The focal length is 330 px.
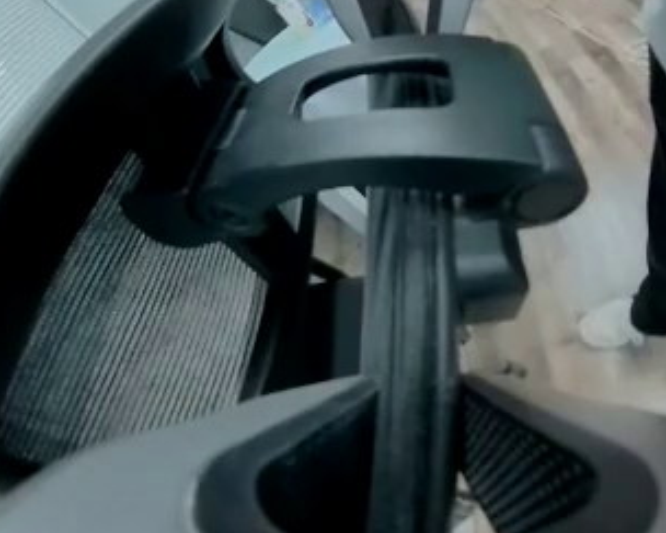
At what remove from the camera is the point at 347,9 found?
0.149 meters

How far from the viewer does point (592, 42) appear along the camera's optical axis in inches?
42.71

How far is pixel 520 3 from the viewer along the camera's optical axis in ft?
4.944

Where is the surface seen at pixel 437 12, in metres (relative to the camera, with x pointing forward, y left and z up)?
(0.138, -0.051, 0.135)

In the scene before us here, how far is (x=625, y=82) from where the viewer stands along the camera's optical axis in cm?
93.1

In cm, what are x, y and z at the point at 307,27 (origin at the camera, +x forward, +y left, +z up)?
(102.5, 12.3, 85.7)

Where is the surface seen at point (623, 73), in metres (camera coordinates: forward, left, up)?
(0.943, -1.253, 0.827)

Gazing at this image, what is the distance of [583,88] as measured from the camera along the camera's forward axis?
1.056 meters

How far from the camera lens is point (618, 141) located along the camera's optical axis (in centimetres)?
89.9

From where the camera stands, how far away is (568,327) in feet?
2.798

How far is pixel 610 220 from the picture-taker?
0.856m

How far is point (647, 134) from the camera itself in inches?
32.51
